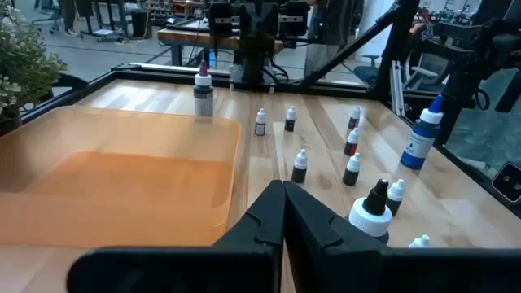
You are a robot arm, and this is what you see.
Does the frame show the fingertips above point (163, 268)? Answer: Yes.
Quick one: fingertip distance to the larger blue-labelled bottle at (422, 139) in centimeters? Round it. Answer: Around 39 centimetres.
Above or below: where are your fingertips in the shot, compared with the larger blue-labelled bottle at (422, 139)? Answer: Below.
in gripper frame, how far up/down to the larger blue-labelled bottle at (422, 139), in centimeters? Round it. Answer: Down 7 centimetres.
